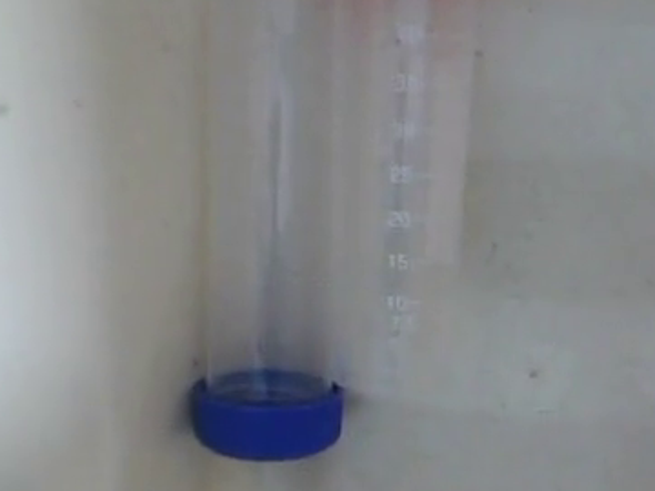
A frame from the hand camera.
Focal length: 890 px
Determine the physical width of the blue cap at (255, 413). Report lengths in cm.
4
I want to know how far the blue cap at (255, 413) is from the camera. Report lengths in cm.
20
